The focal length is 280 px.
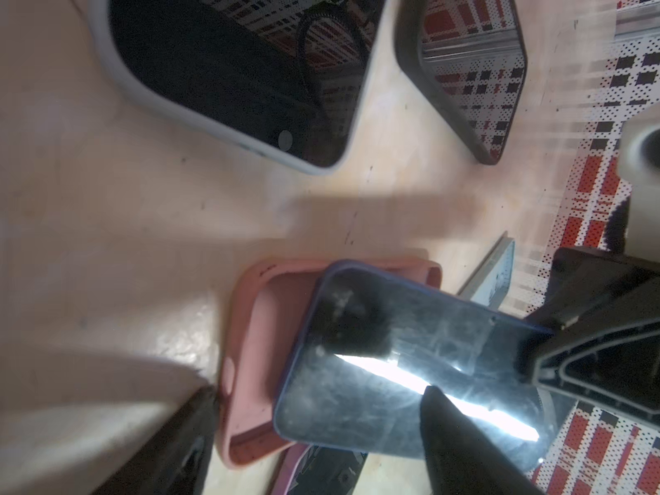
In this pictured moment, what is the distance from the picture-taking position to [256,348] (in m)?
0.104

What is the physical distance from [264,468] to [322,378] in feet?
0.196

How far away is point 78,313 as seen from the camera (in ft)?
0.208

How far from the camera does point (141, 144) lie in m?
0.064

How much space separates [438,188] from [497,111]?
6.7 centimetres

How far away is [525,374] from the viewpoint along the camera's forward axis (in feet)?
0.428

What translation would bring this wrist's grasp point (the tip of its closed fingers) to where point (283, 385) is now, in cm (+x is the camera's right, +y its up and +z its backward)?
(-1.2, 0.3, -0.7)

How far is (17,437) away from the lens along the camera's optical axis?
0.200 ft

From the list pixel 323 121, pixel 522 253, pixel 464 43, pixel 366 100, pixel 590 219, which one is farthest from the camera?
pixel 590 219

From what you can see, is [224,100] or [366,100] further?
[366,100]

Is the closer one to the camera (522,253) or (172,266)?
(172,266)

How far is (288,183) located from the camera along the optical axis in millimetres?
97

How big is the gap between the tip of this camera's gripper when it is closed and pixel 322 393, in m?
0.012

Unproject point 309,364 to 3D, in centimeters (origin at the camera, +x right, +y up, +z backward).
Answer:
(-0.8, -4.0, -10.2)

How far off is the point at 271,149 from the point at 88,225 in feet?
0.155

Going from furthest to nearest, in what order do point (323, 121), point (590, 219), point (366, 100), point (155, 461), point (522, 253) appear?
point (590, 219) > point (522, 253) > point (366, 100) > point (323, 121) > point (155, 461)

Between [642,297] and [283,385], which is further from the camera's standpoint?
[642,297]

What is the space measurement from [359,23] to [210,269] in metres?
0.086

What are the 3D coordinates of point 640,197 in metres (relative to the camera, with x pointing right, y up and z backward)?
(0.155, 0.023, -0.146)

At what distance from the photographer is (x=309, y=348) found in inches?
3.95

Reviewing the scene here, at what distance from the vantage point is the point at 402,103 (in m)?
0.131

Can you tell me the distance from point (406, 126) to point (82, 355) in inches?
5.73

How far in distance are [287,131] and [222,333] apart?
2.57 inches

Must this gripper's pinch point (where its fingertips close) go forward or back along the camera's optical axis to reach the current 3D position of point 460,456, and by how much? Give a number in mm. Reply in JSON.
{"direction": "back", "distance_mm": 23}

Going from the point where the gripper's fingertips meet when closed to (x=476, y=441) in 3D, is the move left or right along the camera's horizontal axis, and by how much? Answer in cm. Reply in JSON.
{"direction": "right", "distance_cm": 4.1}

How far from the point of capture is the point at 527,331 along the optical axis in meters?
0.128

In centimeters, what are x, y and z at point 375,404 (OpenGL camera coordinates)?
(1.8, -5.9, -11.4)
